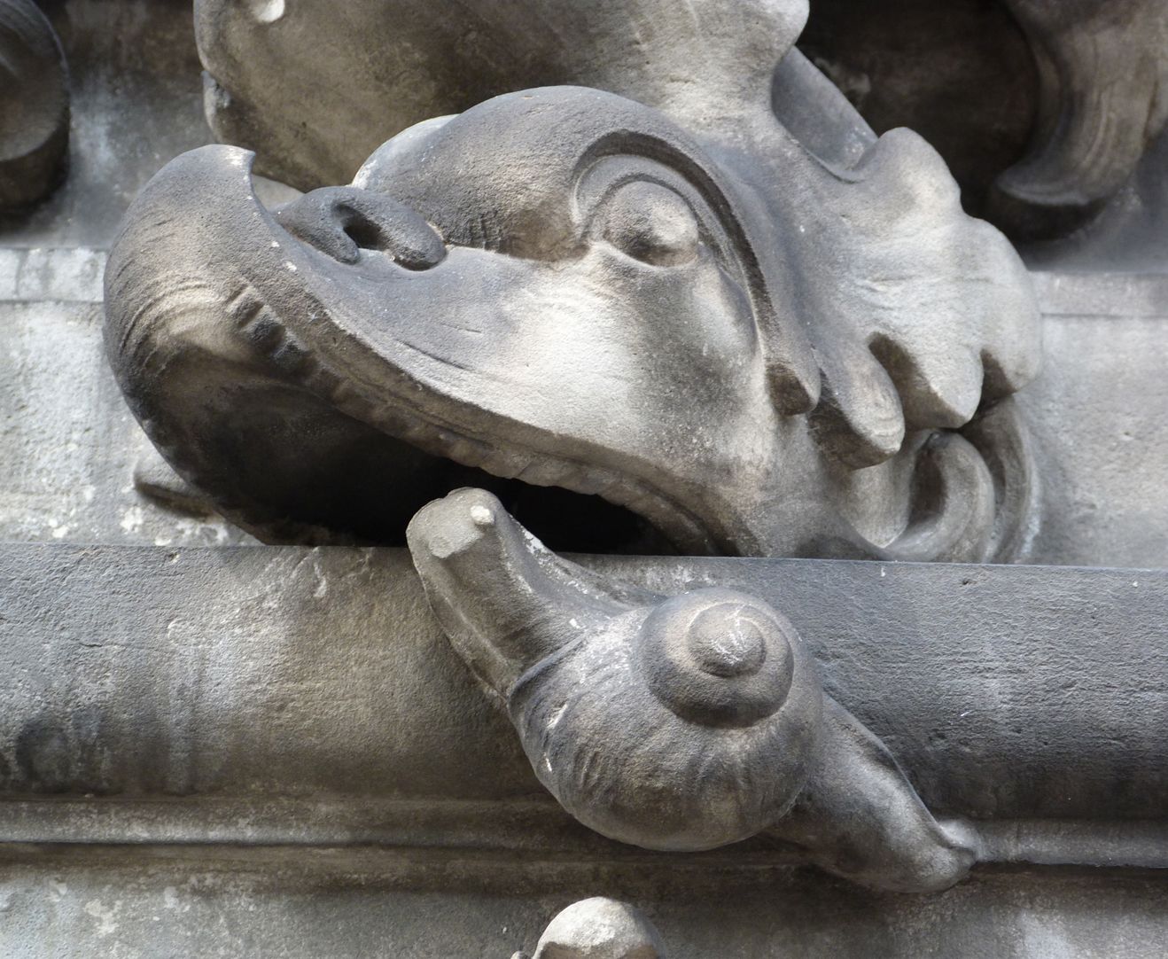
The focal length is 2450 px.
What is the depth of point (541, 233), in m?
1.287
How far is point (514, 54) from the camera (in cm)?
150.6
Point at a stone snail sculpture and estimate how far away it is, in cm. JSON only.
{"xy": [674, 709], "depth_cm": 115.2}
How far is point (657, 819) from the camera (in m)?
1.158
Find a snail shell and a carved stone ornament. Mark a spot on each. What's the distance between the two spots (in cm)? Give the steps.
Snail shell: at (676, 722), depth ≈ 115.2 cm
Carved stone ornament: at (590, 334), depth ≈ 126.6 cm
Difference across the image ≈ 19.3 cm
Depth difference = 126.6 - 115.2 = 11.4 cm
Straight-line distance = √(difference across the image² + depth difference²) = √(19.3² + 11.4²) = 22.4 cm
